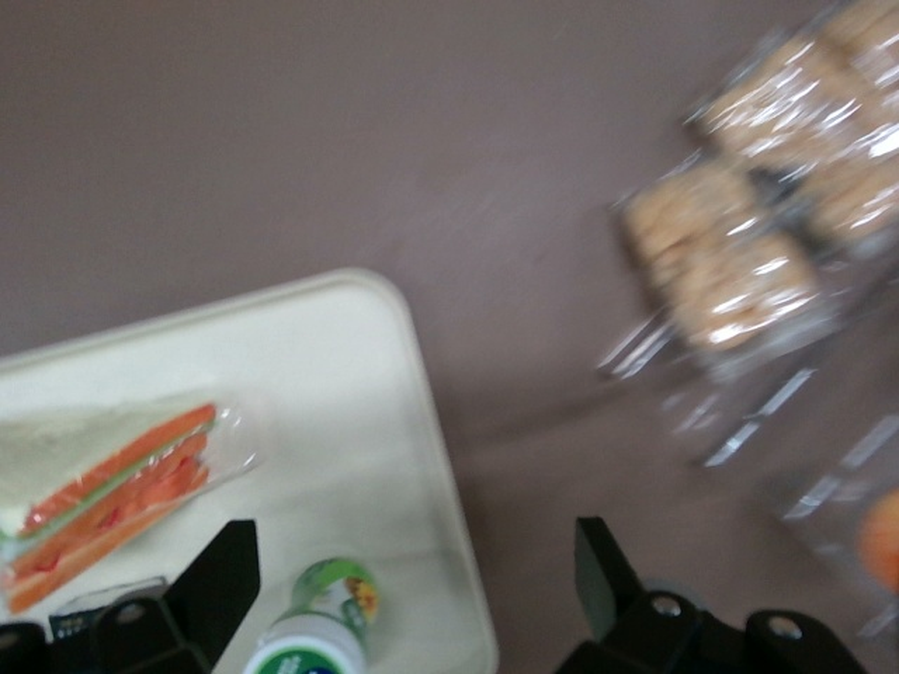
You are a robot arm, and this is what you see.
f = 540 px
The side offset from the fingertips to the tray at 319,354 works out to 7.1 cm left.
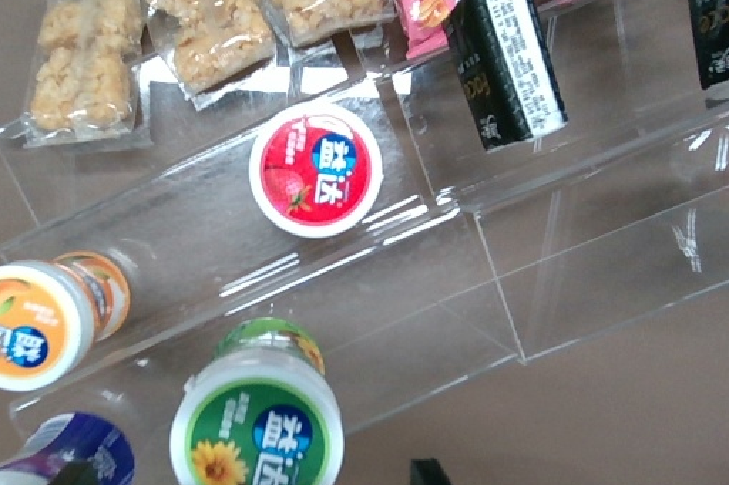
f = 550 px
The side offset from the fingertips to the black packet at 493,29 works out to 9.9 cm right.
